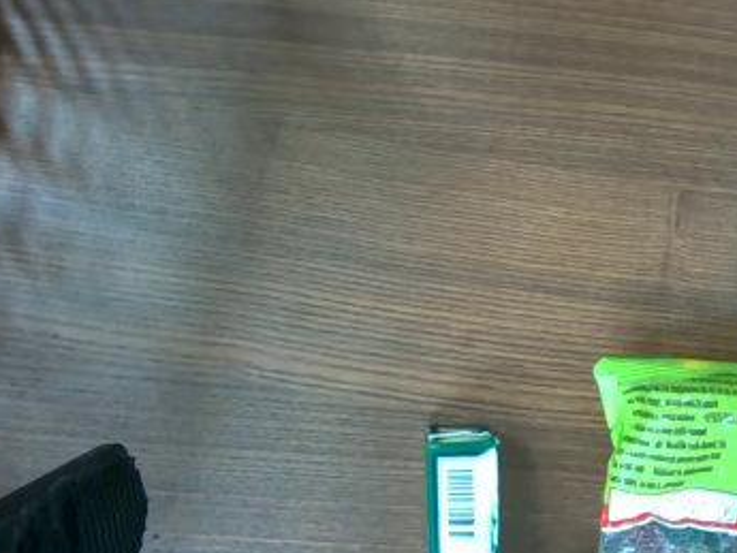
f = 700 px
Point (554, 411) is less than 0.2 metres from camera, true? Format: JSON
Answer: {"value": false}
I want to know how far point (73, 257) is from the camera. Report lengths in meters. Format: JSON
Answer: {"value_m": 0.284}
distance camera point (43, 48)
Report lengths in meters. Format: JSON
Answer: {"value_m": 0.290}
